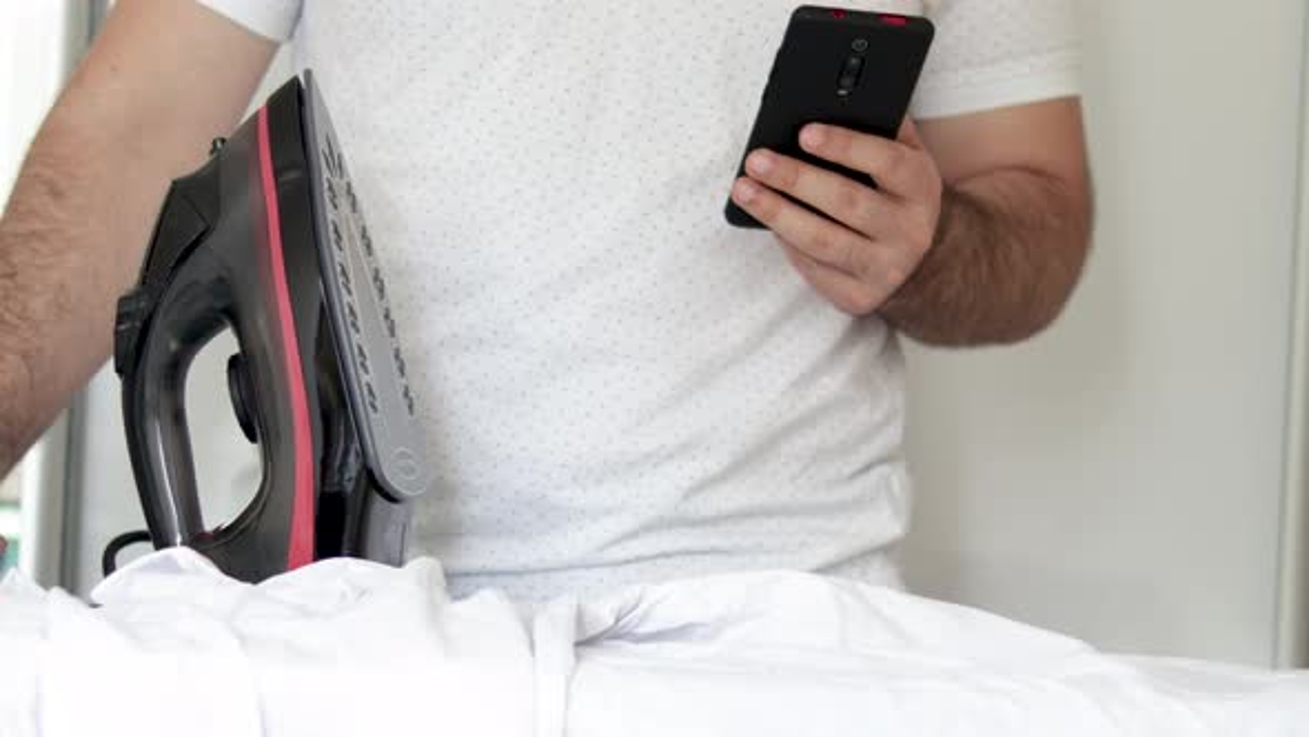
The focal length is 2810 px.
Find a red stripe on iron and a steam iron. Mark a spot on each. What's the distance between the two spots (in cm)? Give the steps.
Red stripe on iron: at (291, 367), depth: about 155.1 cm
Steam iron: at (289, 356), depth: about 155.3 cm
Offset in the image plane: about 0.6 cm
Depth offset = 155.3 - 155.1 = 0.2 cm
Straight-line distance = sqrt(offset in the image plane^2 + depth offset^2) = sqrt(0.6^2 + 0.2^2) = 0.6 cm
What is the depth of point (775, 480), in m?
1.79
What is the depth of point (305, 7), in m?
1.86
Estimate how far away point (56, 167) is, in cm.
182.3
